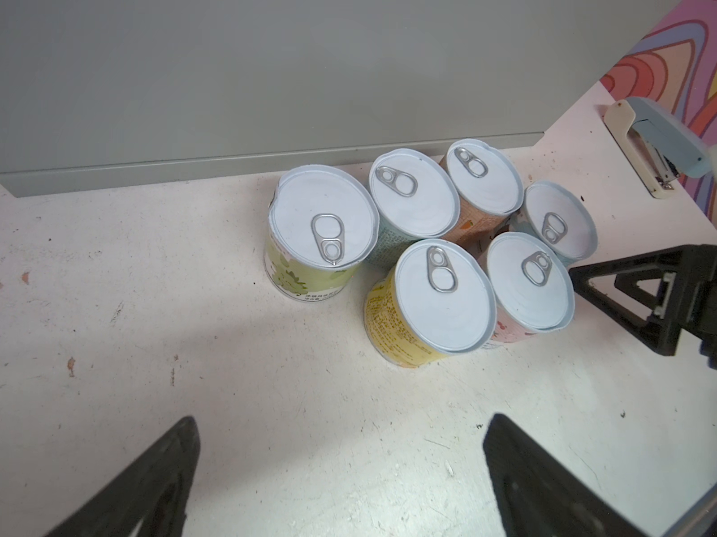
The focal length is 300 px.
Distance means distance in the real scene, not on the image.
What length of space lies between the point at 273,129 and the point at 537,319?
0.234 metres

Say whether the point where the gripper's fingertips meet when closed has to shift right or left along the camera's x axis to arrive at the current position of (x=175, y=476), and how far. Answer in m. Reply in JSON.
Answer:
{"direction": "left", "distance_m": 0.044}

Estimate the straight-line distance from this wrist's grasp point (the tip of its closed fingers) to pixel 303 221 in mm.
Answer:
126

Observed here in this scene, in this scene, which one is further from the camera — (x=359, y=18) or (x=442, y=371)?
(x=442, y=371)

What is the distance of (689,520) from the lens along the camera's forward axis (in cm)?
27.0

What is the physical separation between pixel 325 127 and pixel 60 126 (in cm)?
17.2

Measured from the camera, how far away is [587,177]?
0.426 metres

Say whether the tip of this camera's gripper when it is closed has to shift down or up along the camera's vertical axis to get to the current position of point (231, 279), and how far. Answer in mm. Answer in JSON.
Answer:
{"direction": "up", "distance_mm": 41}

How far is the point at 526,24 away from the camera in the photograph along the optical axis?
23.3 cm

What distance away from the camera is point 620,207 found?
1.388 ft

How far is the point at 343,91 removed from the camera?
8.79 inches

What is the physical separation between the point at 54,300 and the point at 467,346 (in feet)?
0.862

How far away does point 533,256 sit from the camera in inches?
9.54

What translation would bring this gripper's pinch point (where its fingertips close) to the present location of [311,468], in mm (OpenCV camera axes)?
(-24, 71, 99)

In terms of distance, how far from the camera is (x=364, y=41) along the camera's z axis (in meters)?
0.195

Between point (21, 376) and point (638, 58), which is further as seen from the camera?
point (638, 58)

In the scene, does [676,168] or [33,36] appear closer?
[33,36]

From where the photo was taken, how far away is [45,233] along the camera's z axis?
0.629 feet

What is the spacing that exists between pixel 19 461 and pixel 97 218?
14.1cm

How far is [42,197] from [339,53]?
22.8 centimetres

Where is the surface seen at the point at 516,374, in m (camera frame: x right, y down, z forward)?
(0.136, 0.086, 0.270)

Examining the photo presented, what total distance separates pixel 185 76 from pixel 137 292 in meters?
0.134

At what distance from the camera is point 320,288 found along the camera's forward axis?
0.211m

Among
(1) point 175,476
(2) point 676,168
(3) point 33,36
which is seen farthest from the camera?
(2) point 676,168

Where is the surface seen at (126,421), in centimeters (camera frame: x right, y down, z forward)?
(-13.7, 8.4, 17.1)

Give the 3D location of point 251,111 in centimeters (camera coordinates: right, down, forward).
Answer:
(-7.7, -10.5, 20.8)

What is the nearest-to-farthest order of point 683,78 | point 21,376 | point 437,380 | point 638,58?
point 21,376
point 437,380
point 683,78
point 638,58
